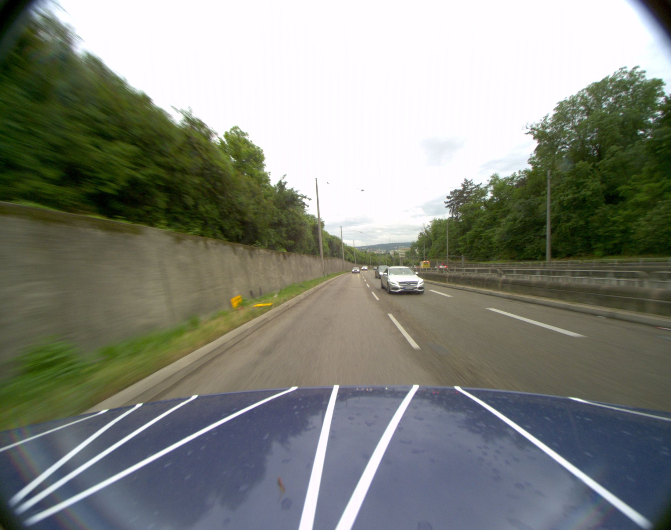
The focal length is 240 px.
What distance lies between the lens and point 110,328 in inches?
152

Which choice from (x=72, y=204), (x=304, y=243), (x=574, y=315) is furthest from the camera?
(x=304, y=243)

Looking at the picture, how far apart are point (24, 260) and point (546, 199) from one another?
150 ft

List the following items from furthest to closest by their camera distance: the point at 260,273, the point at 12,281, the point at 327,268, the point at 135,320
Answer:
the point at 327,268 > the point at 260,273 > the point at 135,320 > the point at 12,281

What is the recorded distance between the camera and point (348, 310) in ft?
28.8

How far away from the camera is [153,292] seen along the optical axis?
4.81m

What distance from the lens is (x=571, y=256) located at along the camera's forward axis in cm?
2816

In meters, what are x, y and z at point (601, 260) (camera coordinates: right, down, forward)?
(26.03, -0.72, 23.14)

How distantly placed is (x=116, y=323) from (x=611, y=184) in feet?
150

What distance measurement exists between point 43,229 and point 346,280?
22.9 m

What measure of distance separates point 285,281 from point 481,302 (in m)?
9.86

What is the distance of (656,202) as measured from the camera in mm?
21344

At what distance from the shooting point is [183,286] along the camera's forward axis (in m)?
5.67

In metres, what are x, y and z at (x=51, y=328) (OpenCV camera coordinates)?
(-3.80, 0.81, 3.14)

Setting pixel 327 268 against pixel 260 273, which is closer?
pixel 260 273

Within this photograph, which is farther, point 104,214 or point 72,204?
point 104,214

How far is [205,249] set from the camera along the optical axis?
21.9 feet

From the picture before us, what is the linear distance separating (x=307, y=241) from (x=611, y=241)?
30.0 m

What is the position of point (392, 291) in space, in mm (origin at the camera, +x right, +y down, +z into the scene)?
(3073, 1307, 12955)

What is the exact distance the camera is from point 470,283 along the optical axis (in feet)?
43.8

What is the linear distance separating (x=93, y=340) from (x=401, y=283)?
11.9 metres

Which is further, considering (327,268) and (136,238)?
(327,268)

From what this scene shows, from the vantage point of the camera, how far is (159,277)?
5.02m
